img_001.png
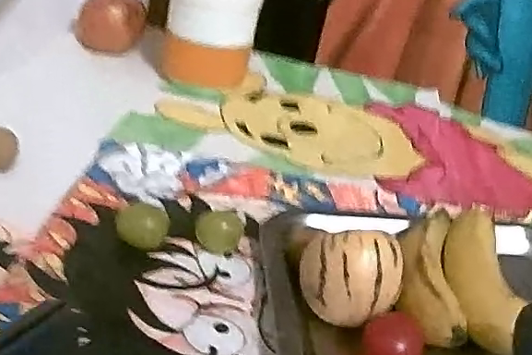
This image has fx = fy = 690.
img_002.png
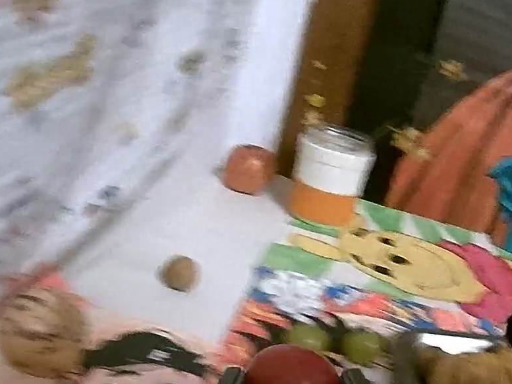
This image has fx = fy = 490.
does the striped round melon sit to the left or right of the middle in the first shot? right
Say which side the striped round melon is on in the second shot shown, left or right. left
